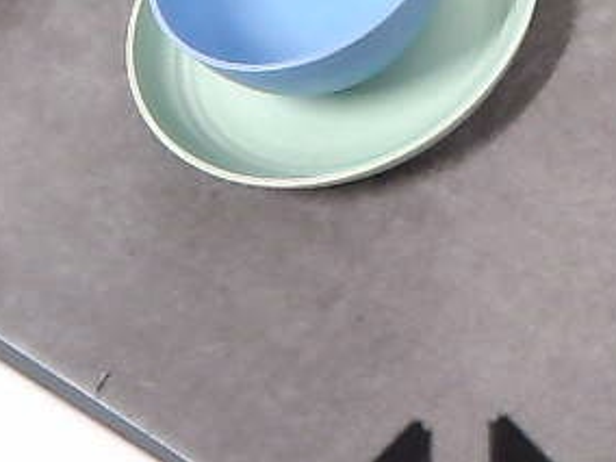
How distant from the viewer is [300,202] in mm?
433

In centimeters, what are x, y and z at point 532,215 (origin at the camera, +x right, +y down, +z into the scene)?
(9.0, -0.6, 38.5)

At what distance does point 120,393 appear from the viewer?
1.399ft

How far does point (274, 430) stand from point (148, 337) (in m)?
0.08

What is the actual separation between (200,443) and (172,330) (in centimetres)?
5.3

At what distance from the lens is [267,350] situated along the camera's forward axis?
408 millimetres

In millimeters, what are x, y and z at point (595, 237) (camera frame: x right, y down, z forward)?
(111, 3, 370)

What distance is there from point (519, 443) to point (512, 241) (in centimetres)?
27.7

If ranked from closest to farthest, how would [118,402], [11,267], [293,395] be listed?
[293,395] < [118,402] < [11,267]

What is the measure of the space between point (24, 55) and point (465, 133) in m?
0.25

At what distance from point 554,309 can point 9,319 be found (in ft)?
0.81

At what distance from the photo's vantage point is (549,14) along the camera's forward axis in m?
0.42

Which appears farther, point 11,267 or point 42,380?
point 11,267

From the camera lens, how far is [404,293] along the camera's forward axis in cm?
39.4

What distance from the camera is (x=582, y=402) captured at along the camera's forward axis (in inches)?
13.66

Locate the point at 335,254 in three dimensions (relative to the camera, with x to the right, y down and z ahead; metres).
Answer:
(0.011, 0.010, 0.414)

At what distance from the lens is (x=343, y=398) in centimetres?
38.5

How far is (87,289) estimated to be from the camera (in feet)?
1.50

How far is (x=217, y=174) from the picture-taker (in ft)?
1.41

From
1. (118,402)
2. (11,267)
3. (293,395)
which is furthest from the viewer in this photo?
(11,267)

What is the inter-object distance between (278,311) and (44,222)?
0.14m

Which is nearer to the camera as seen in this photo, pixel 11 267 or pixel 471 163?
pixel 471 163
